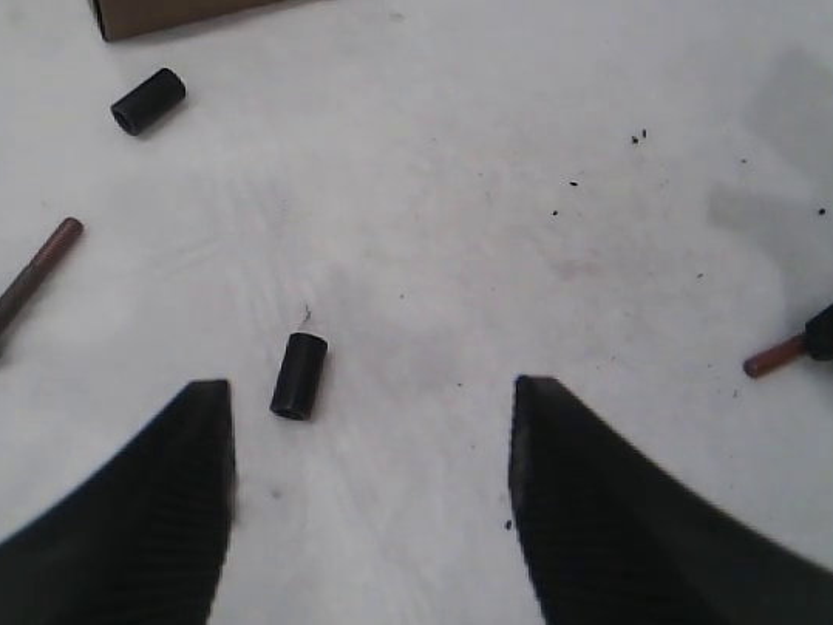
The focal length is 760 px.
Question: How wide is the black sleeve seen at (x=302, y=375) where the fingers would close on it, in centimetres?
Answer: 1.8 centimetres

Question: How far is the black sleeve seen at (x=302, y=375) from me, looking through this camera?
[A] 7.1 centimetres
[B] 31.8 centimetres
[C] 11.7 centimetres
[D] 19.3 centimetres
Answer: [B] 31.8 centimetres

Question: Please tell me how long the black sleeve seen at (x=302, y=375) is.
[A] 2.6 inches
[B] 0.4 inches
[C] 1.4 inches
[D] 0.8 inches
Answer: [C] 1.4 inches

